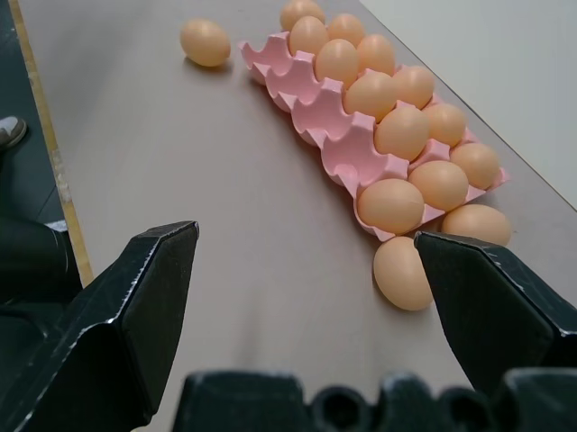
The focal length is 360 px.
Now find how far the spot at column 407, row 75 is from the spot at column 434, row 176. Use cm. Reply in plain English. Approximately 11.2 centimetres.
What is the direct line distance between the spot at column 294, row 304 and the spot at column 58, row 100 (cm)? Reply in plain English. Estimated: 25.3 centimetres.
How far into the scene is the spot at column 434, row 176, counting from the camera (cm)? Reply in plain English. Roughly 24.4 centimetres from the viewpoint.
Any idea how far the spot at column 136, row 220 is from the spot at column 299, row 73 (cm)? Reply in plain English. 18.8 centimetres or so.
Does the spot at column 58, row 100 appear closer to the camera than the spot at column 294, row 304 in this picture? no
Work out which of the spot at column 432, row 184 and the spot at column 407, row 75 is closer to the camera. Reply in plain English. the spot at column 432, row 184
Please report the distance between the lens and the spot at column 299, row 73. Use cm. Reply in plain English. Depth: 31.4 centimetres.
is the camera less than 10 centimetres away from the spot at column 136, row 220 no
